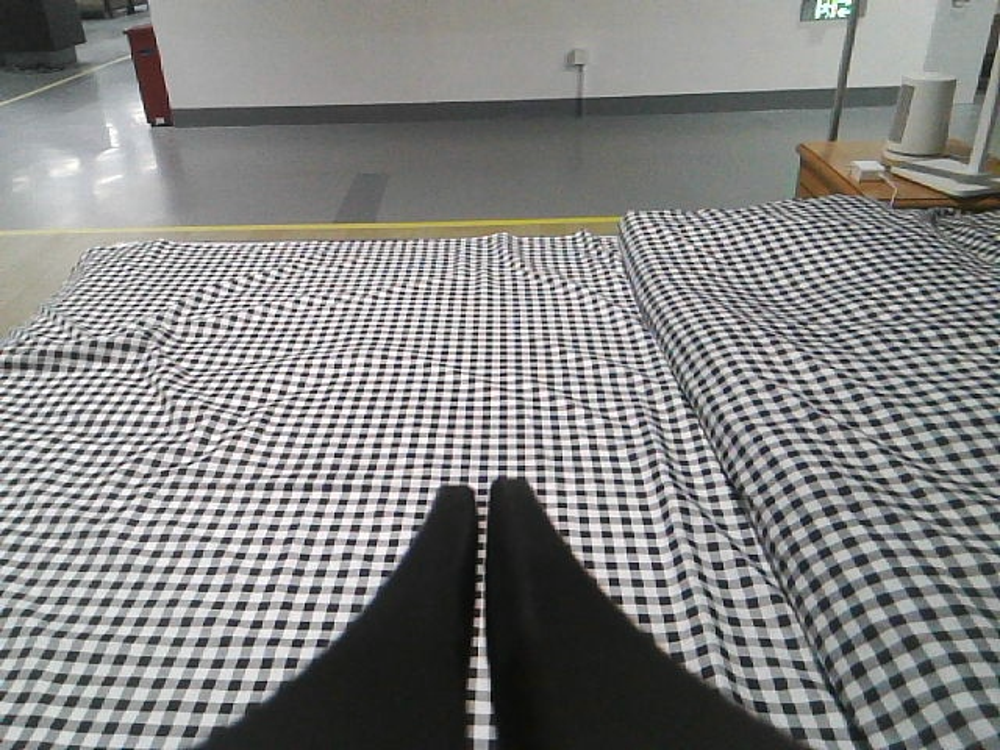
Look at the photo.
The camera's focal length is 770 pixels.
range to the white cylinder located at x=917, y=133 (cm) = 180.3
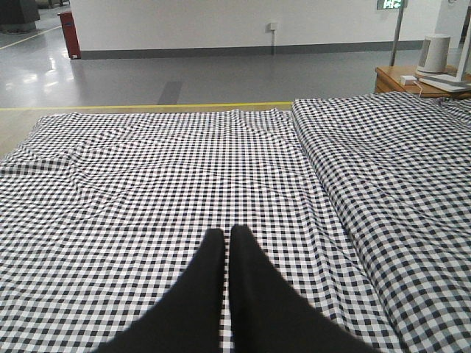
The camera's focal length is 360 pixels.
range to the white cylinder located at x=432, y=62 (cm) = 180.0
